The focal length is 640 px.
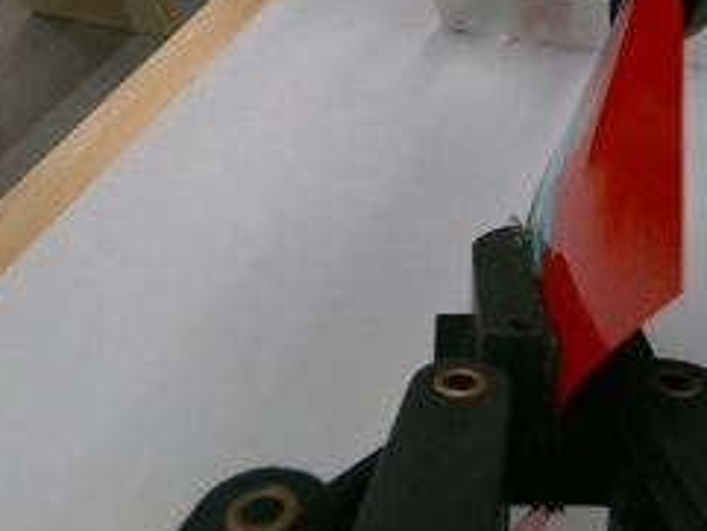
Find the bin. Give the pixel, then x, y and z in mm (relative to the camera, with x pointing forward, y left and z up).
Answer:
[485, 4], at (405, -87, 172)

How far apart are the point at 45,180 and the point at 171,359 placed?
0.23 meters

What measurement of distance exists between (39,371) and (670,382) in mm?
361

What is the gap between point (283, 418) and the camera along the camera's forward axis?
30.9 cm

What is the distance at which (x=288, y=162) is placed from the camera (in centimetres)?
40.9

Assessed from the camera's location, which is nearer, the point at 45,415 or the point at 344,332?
the point at 344,332

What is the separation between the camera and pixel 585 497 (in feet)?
0.26

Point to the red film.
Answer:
(623, 186)

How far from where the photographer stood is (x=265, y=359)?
331mm

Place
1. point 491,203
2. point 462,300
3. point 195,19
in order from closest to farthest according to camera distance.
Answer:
point 462,300, point 491,203, point 195,19

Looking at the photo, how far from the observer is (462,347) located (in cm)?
9.8

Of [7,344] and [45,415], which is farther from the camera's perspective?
[7,344]

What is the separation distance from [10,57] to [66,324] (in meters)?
1.75

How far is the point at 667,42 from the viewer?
67 mm

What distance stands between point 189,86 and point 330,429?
0.30 m

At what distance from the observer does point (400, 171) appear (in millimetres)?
378

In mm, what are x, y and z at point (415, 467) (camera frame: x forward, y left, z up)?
(61, -6, -19)

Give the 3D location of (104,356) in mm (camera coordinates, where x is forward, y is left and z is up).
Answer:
(363, 129, -47)

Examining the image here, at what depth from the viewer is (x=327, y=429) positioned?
29.9 cm
